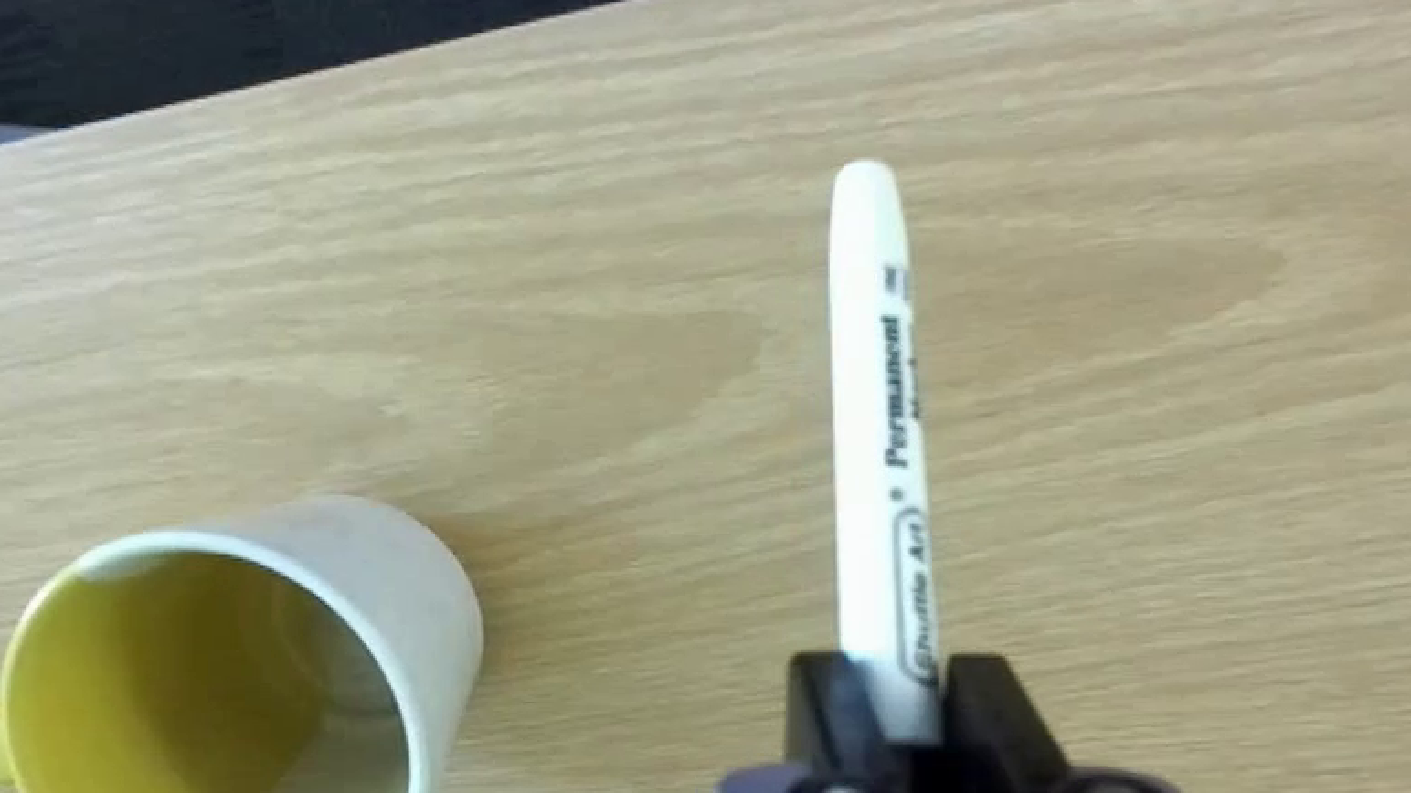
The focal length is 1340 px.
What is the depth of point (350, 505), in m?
0.36
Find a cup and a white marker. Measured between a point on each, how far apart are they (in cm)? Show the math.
Cup: at (218, 726), depth ≈ 36.0 cm
White marker: at (876, 379), depth ≈ 17.9 cm
Offset across the image ≈ 16.3 cm
Depth offset = 36.0 − 17.9 = 18.1 cm
Total distance = √(offset across the image² + depth offset²) = √(16.3² + 18.1²) = 24.4 cm
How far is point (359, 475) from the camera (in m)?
0.38
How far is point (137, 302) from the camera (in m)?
0.37
